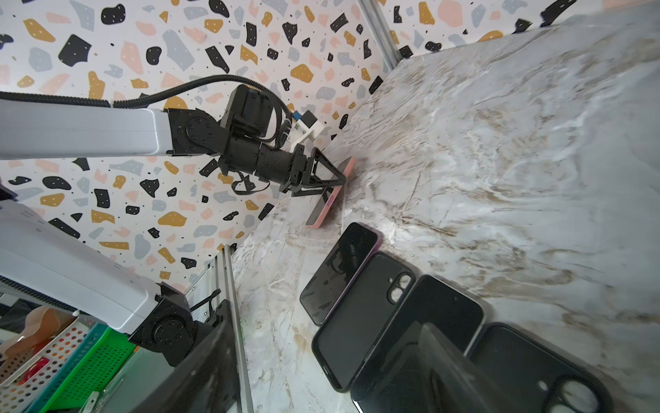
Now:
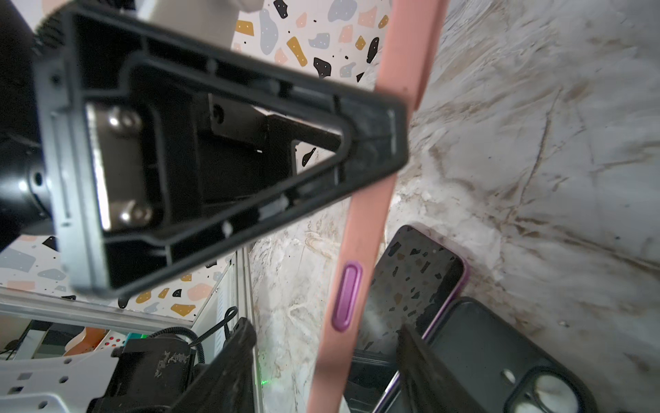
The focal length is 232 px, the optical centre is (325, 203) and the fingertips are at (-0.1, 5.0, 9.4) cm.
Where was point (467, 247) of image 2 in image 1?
[382, 231]
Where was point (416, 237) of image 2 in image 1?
[357, 227]
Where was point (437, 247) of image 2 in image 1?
[367, 231]
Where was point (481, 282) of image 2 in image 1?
[385, 245]
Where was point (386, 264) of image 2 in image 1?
[340, 244]
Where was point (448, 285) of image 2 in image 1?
[369, 248]
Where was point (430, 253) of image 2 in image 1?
[362, 233]
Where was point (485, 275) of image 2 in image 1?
[387, 242]
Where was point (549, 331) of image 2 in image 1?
[407, 259]
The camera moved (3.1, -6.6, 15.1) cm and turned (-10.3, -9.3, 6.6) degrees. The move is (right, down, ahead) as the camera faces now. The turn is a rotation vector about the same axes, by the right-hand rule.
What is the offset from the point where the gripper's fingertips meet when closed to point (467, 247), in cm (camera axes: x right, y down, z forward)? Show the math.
In image 1: (382, 231)
Lens distortion: small
With the camera's turn undone = (382, 231) rotated by (10.3, 9.3, -6.6) degrees = (424, 180)
Shift in y = 180 − 247 = -67 px
Pixels from centre = 180 − 203 = -23 px
Depth = (focal length × move down − pixels from centre × move ahead) ÷ shift = (232 × (-6.6) − (-23) × 15.1) ÷ (-67) = (-1531.2 − (-347.3)) ÷ (-67) = -1183.9 ÷ (-67) = 17.7 cm
Right of the camera ≈ 10.9 cm
Down from the camera ≈ 3.1 cm
From the fingertips = (right, down, depth) − fingertips = (10.9, 3.1, 17.7) − (-0.1, 5.0, 9.4) = (11.0, -1.9, 8.3) cm
Would closing now pinch that exact spot? no
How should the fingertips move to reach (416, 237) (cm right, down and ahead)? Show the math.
In image 1: (357, 227)
Lens distortion: small
With the camera's turn undone = (357, 227) rotated by (10.3, 9.3, -6.6) degrees = (397, 179)
Shift in y = 179 − 237 = -58 px
Pixels from centre = 179 − 203 = -24 px
Depth = (focal length × move down − pixels from centre × move ahead) ÷ shift = (232 × (-6.6) − (-24) × 15.1) ÷ (-58) = (-1531.2 − (-362.4)) ÷ (-58) = -1168.8 ÷ (-58) = 20.2 cm
Right of the camera ≈ 8.0 cm
Down from the camera ≈ 2.8 cm
From the fingertips = (right, down, depth) − fingertips = (8.0, 2.8, 20.2) − (-0.1, 5.0, 9.4) = (8.1, -2.2, 10.8) cm
Would closing now pinch that exact spot? no
